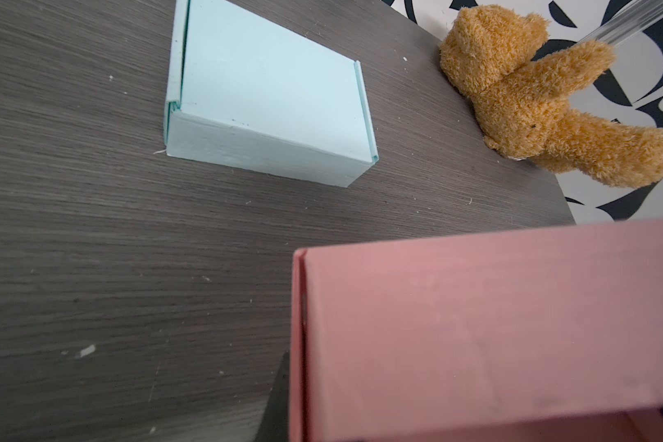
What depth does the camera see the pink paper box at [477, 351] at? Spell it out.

Five centimetres

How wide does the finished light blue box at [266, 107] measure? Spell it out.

Eleven centimetres

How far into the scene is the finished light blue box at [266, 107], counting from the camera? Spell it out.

Eighteen centimetres

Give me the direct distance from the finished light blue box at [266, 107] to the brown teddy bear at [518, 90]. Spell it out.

Thirty-seven centimetres

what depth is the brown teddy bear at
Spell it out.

Thirty-seven centimetres

